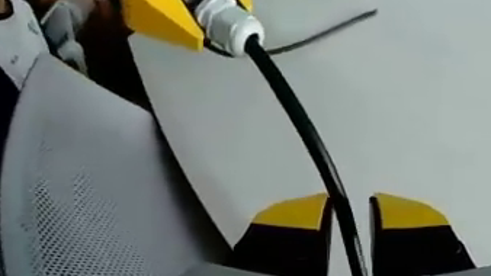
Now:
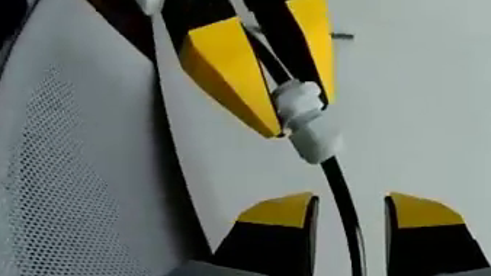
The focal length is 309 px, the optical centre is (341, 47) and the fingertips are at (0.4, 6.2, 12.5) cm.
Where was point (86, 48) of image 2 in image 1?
[81, 104]
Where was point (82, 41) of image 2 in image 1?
[75, 98]
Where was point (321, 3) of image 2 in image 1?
out of view
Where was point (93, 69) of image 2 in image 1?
[91, 120]
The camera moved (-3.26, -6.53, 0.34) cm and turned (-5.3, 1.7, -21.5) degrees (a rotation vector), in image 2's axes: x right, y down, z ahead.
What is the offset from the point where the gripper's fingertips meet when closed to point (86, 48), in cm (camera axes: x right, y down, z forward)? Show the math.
Same point in image 1: (81, 104)
Lens distortion: too large to triangulate
Estimated depth: about 21.3 cm
Right of the camera: about -23.5 cm
Down from the camera: about 0.1 cm
From the fingertips = (right, down, depth) - fingertips = (-23.5, 0.1, 21.3) - (0.4, 6.2, 12.5) = (-23.9, -6.1, 8.8) cm
If I closed now, would that point be between the fingertips? no
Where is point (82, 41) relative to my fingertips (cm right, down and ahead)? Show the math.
Same point in image 1: (75, 98)
Lens distortion: too large to triangulate
Estimated depth: about 20.9 cm
Right of the camera: about -23.8 cm
Down from the camera: about -0.5 cm
From the fingertips = (right, down, depth) - fingertips = (-23.8, -0.5, 20.9) - (0.4, 6.2, 12.5) = (-24.2, -6.7, 8.4) cm
If I closed now, would that point be between the fingertips? no
